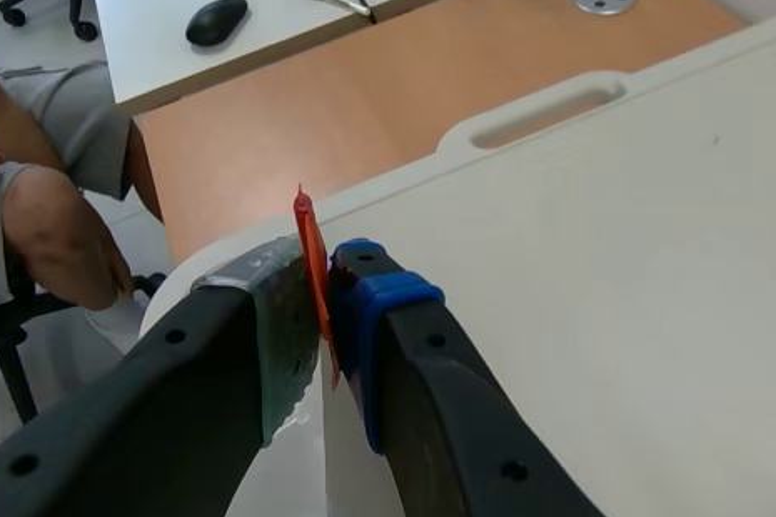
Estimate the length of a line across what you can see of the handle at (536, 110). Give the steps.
Physical span ≈ 13.1 cm
Edge pixels: (440, 150), (626, 75)
Span in pixels = √((626 − 440)² + (150 − 75)²) = 201 px
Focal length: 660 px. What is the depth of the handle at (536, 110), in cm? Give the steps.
Depth = focal length × physical span / span in pixels = 660 × 13.1 / 201 = 43.0 cm
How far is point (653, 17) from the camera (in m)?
0.76
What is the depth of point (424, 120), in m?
0.72
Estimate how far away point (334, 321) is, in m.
0.12
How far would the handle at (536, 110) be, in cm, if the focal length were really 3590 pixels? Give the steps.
Depth = focal length × physical span / span in pixels = 3590 × 13.1 / 201 = 234.0 cm
